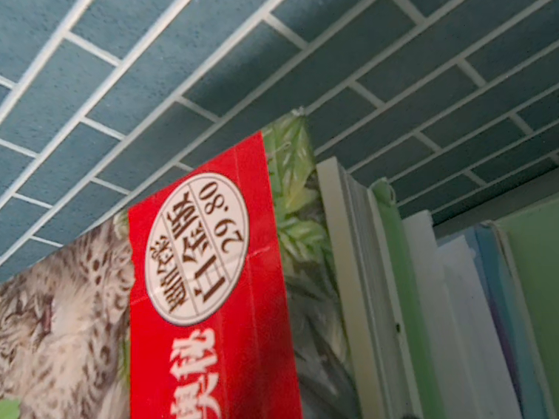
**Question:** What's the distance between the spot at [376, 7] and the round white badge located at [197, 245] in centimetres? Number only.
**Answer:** 22.3

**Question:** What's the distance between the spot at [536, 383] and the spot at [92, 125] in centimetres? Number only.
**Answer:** 33.0

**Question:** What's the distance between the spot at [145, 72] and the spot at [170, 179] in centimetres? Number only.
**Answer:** 12.1

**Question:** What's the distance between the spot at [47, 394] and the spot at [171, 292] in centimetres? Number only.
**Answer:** 5.7

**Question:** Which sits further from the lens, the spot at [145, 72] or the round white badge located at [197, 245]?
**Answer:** spot at [145, 72]

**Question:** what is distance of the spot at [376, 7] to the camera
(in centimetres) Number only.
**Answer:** 29.7

